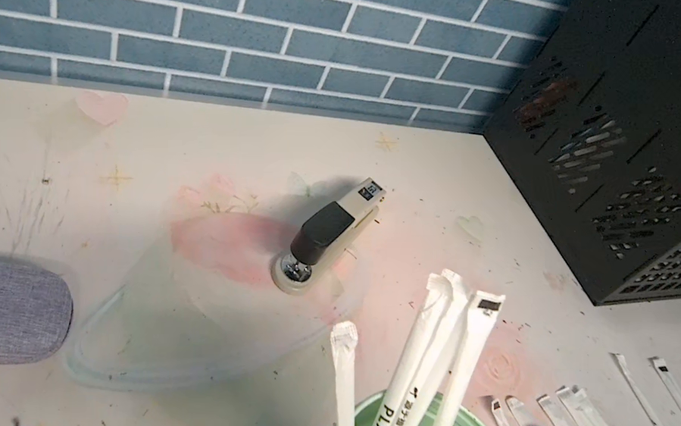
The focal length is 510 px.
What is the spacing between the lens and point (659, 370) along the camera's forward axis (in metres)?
0.577

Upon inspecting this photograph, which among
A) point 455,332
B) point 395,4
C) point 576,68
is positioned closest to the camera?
point 455,332

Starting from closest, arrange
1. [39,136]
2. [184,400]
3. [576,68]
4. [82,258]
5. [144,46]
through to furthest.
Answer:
[184,400] → [82,258] → [39,136] → [144,46] → [576,68]

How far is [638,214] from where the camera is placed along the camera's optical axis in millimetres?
556

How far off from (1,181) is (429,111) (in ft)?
1.731

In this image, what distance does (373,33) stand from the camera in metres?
0.588

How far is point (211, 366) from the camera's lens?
383mm

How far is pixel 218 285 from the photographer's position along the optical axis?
0.424 metres

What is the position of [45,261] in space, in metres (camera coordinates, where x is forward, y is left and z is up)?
(0.374, 0.229, -0.035)

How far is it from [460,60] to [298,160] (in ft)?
0.850

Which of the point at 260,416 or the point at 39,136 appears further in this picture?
the point at 39,136

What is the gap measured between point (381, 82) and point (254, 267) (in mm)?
311

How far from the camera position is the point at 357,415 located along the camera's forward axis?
0.818 ft

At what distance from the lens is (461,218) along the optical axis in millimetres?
597

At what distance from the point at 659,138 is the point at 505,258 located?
181 millimetres

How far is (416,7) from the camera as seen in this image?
22.67 inches

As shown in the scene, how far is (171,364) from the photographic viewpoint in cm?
37.1

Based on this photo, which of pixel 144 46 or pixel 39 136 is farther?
pixel 144 46

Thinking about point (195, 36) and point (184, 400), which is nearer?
point (184, 400)

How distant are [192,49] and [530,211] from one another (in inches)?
17.42

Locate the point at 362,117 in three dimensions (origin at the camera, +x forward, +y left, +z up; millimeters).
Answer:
(674, -25, 118)

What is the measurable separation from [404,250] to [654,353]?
0.284m

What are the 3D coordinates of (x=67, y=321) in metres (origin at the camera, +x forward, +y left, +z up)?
(0.334, 0.186, -0.068)
